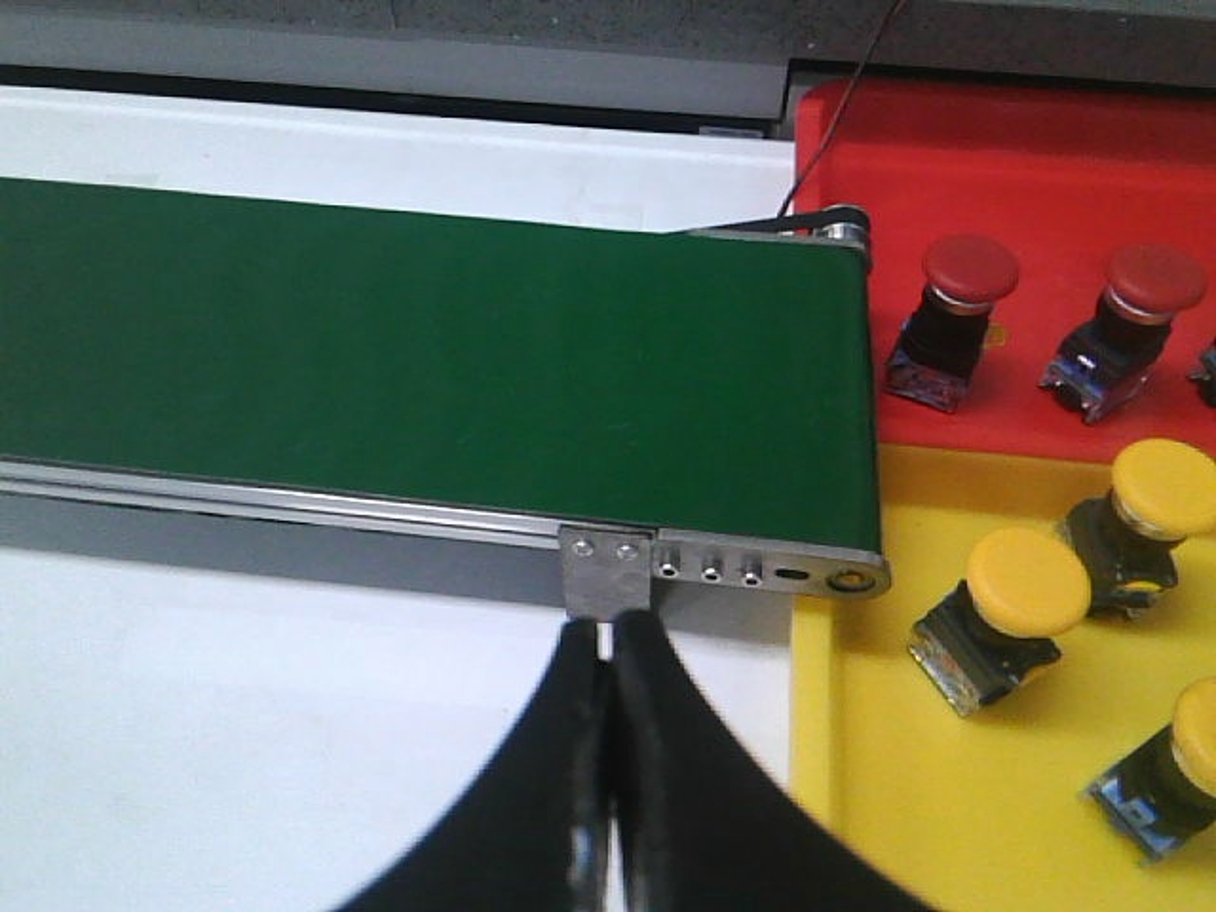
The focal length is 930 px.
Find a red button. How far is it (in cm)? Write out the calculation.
Pixel: (969, 266)
Edge pixels: (924, 264), (1016, 273)
Span in the image = √((1016 − 924)² + (273 − 264)²) = 92 px
Actual span ≈ 3.6 cm
Distance from the camera = focal length × actual span / span in the image = 930 × 3.6 / 92 = 36.4 cm
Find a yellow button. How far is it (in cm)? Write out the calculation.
Pixel: (1028, 580)
Edge pixels: (968, 583), (1087, 583)
Span in the image = 1087 − 968 = 119 px
Actual span ≈ 3.6 cm
Distance from the camera = focal length × actual span / span in the image = 930 × 3.6 / 119 = 28.1 cm
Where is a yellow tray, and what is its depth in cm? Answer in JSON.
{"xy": [969, 808], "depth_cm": 32.5}
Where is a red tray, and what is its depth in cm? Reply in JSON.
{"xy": [1070, 175], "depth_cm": 52.4}
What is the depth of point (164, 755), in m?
0.35
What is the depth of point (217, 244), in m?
0.41
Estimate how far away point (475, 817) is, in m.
0.07
